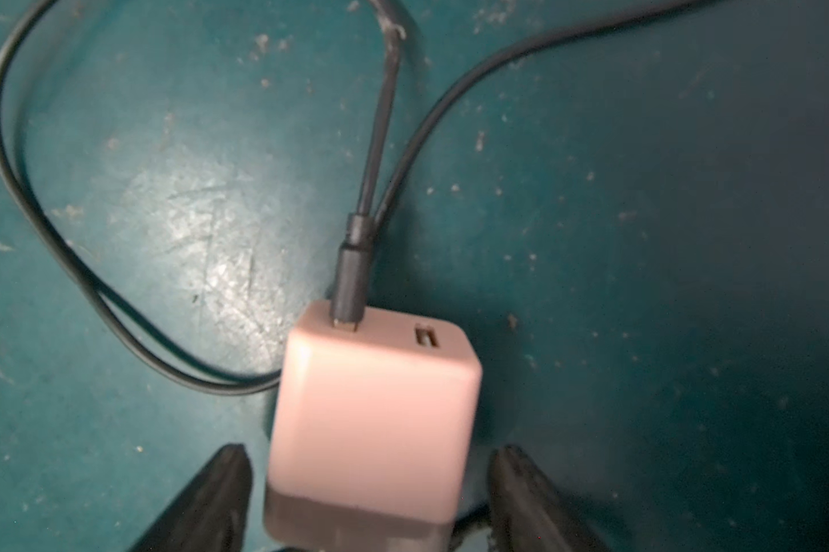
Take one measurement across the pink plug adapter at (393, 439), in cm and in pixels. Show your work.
True size ≈ 4.0 cm
Opposite edges: (274, 419), (467, 452)
Apparent size = √((467 - 274)² + (452 - 419)²) = 196 px
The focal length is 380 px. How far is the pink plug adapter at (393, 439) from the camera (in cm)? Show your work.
Depth = focal length × true size / apparent size = 380 × 4.0 / 196 = 7.8 cm
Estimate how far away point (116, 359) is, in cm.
11.2
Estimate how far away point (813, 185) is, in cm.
9.0
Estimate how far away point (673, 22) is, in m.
0.089
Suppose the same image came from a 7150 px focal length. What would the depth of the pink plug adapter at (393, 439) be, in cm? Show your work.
Depth = focal length × true size / apparent size = 7150 × 4.0 / 196 = 145.9 cm
